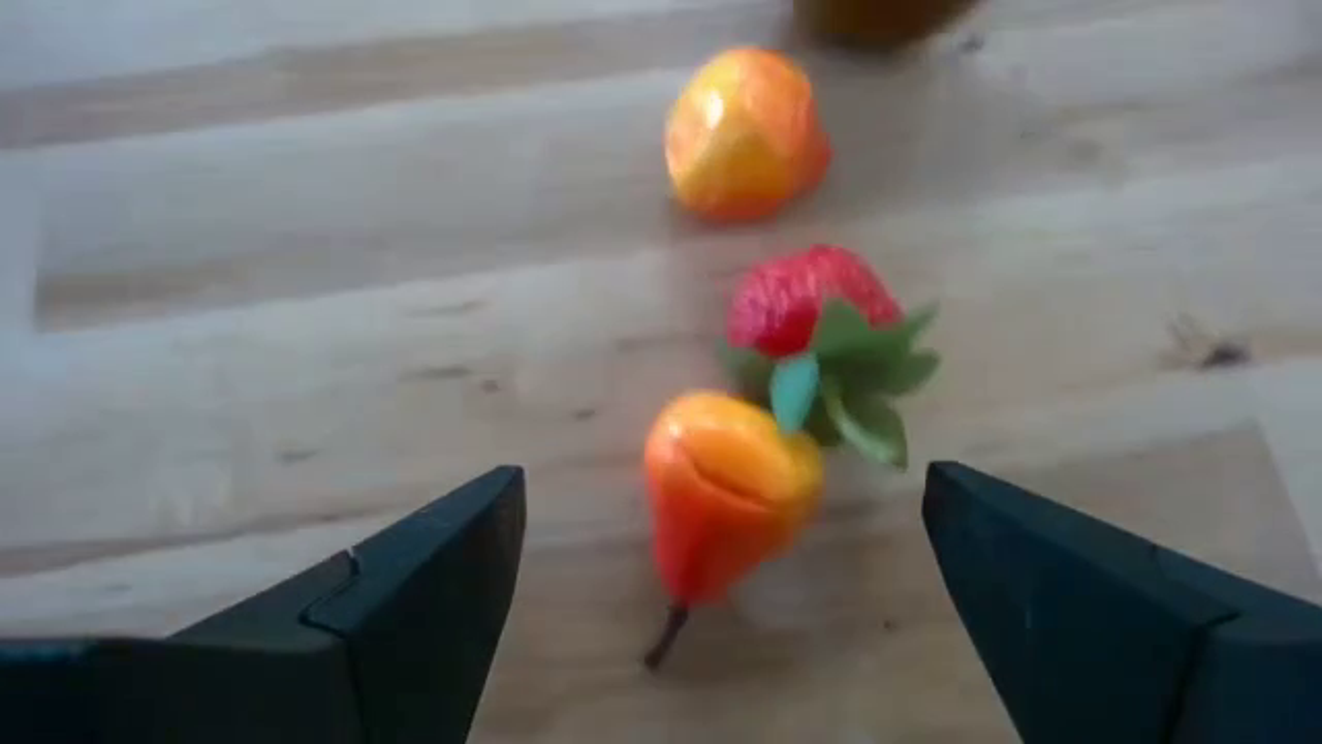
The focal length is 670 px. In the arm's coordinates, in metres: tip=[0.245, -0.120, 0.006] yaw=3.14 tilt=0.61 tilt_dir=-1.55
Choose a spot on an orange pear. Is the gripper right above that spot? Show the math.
Orange pear: pixel (724, 497)
Going straight down, the gripper lands at: (738, 485)
Offset right in the picture ≈ -0.003 m
Offset up in the picture ≈ -0.002 m
Picture right, in the arm's axes = (cos(yaw), sin(yaw)) = (cos(3.14), sin(3.14)) = (-1.000, 0.002)
Picture up, in the arm's axes = (-sin(yaw), cos(yaw)) = (-0.002, -1.000)
Move = offset right × picture right + offset up × picture up = -0.003 × (-1.000, 0.002) + (-0.002) × (-0.002, -1.000) = (0.003, 0.002) m
Target = tip + move = (0.245, -0.120) + (0.003, 0.002) = (0.248, -0.118) m
Distance to move = √(0.003² + 0.002²) = 0.004 m
Lined up (within 0.02 m)? 0.004 < 0.02, so yes
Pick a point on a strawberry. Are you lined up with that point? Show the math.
Strawberry: pixel (816, 333)
Going straight down, the gripper lands at: (738, 485)
Offset right in the picture ≈ 0.012 m
Offset up in the picture ≈ 0.023 m
Picture right, in the arm's axes = (cos(yaw), sin(yaw)) = (cos(3.14), sin(3.14)) = (-1.000, 0.002)
Picture up, in the arm's axes = (-sin(yaw), cos(yaw)) = (-0.002, -1.000)
Move = offset right × picture right + offset up × picture up = 0.012 × (-1.000, 0.002) + 0.023 × (-0.002, -1.000) = (-0.012, -0.023) m
Target = tip + move = (0.245, -0.120) + (-0.012, -0.023) = (0.233, -0.143) m
Distance to move = √((-0.012)² + (-0.023)²) = 0.026 m
Lined up (within 0.02 m)? 0.026 ≥ 0.02, so no
